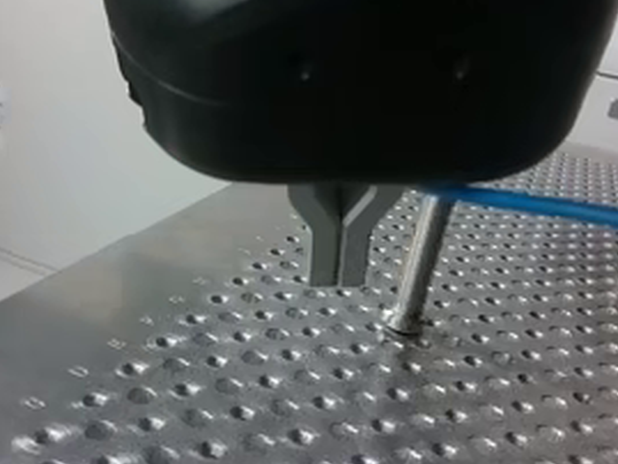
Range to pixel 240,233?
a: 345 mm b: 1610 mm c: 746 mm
a
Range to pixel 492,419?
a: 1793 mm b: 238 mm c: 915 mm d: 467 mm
b
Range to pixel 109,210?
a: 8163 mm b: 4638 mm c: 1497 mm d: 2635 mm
c
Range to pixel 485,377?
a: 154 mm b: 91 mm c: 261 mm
c
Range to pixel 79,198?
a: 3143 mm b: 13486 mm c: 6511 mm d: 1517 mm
d
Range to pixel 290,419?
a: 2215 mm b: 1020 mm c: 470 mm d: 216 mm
d
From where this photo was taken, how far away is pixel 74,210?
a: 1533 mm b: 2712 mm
a
